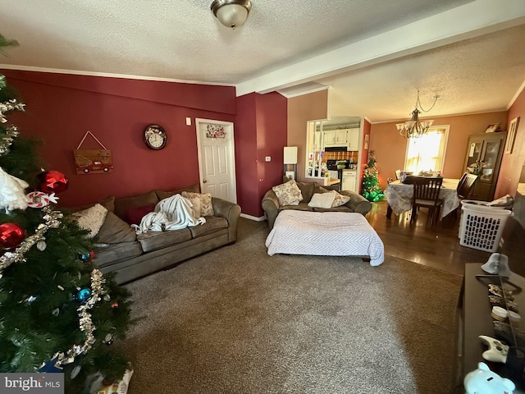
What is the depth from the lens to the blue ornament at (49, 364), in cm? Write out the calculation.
Opposite edges: (37, 370), (63, 369)
Actual size parallel to the image plane ≈ 11.2 cm
Size in the image = √((63 - 37)² + (370 - 369)²) = 26 px
Focal length ≈ 210 px
Depth = focal length · actual size / size in the image = 210 · 11.2 / 26 = 90.5 cm
